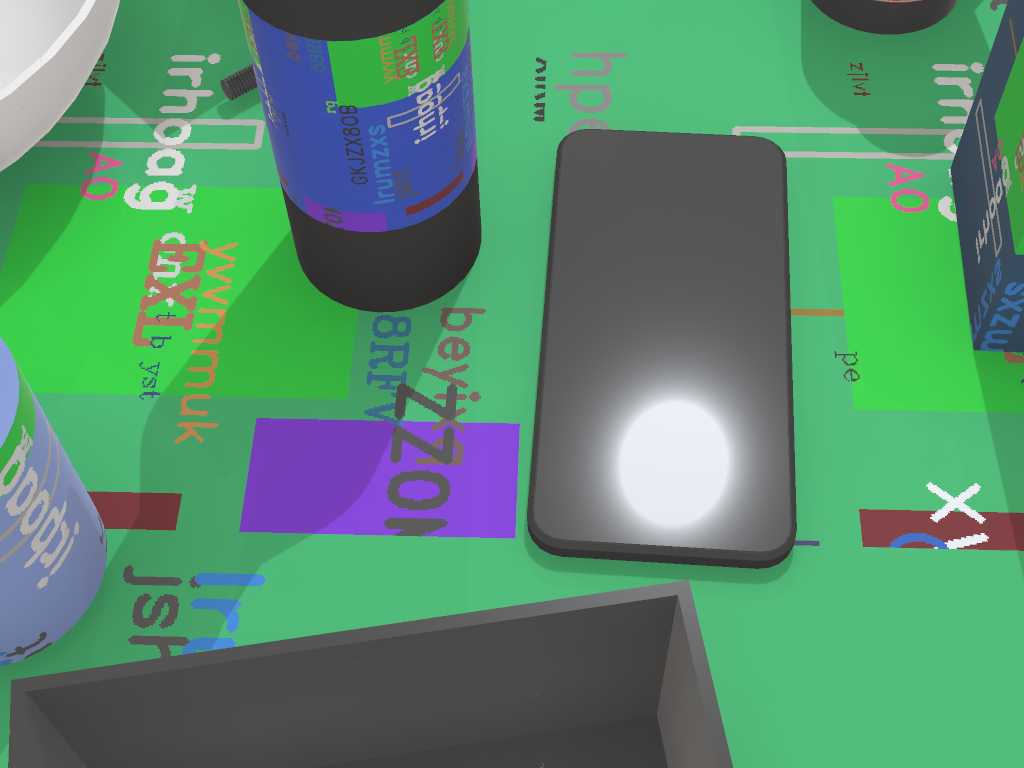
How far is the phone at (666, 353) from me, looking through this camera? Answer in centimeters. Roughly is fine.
44 cm
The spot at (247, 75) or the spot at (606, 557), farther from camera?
the spot at (247, 75)
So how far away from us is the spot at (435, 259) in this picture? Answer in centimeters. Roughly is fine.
45 cm
